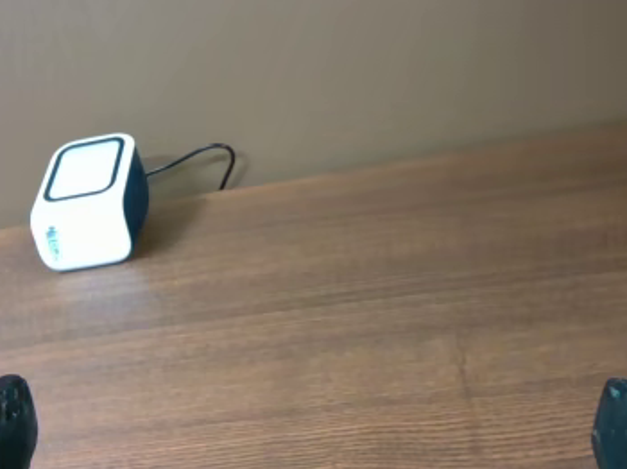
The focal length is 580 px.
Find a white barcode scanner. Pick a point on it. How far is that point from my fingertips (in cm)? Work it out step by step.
Where the fingertips would meet: pixel (314, 404), depth ≈ 9.5 cm
White barcode scanner: pixel (88, 213), depth ≈ 52.0 cm
Ahead = object depth - fingertip depth = 52.0 - 9.5 = 42.5 cm
Right of the fingertips ≈ -20.3 cm
Down from the fingertips ≈ -1.5 cm
Distance = √(ahead² + right² + down²) = √(42.5² + (-20.3)² + (-1.5)²) = 47.1 cm
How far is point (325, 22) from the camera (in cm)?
57.9
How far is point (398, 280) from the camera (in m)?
0.437
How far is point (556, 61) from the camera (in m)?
0.594
